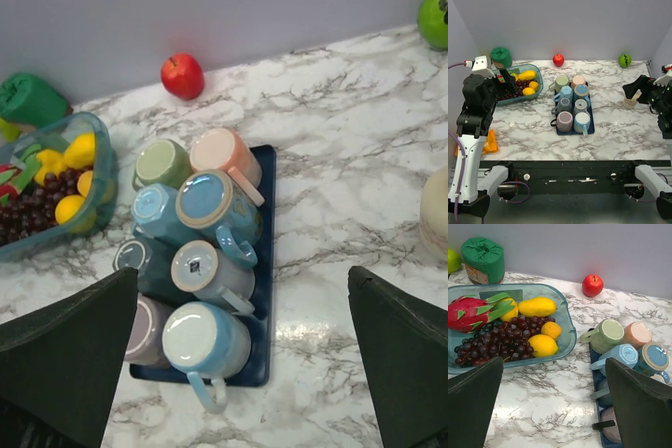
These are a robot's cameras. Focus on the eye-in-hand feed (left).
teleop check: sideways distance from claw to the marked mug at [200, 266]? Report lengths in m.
Best guess: 0.064 m left.
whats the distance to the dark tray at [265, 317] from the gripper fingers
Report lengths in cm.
About 36.2 cm straight-line.
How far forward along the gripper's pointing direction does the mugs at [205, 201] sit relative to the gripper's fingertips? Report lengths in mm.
About 242 mm along the axis.
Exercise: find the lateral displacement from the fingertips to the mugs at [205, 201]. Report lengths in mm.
It's 56 mm left.
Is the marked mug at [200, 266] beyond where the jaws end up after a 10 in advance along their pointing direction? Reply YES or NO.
NO.
